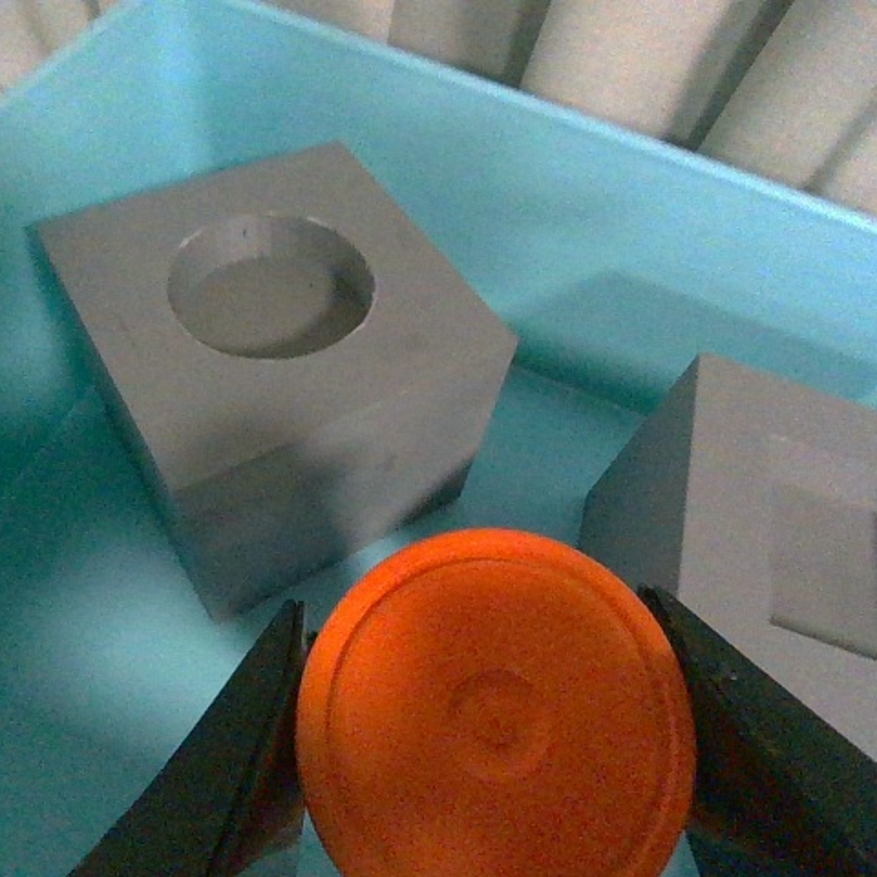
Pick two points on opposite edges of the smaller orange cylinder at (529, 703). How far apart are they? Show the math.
Physical size: about 4.4 cm
Edge pixels: (298, 703), (689, 703)
Size in pixels = 689 - 298 = 391 px
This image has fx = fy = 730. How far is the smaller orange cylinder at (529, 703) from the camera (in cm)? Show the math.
Distance = focal length * physical size / size in pixels = 730 * 4.4 / 391 = 8.2 cm
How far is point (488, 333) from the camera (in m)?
0.179
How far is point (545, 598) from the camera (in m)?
0.087
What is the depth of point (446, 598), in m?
0.087
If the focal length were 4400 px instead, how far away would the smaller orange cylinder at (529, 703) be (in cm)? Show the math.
Distance = focal length * physical size / size in pixels = 4400 * 4.4 / 391 = 49.5 cm
